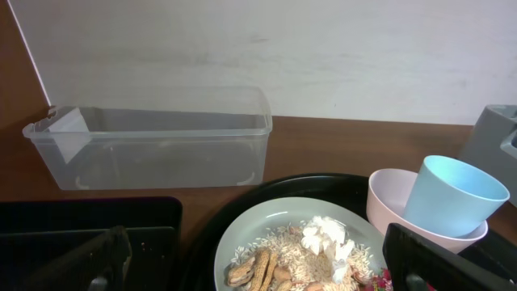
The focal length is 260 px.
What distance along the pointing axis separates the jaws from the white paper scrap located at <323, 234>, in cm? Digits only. 14.9
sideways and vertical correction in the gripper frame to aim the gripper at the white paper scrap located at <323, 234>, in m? 0.073 right, 0.146 down
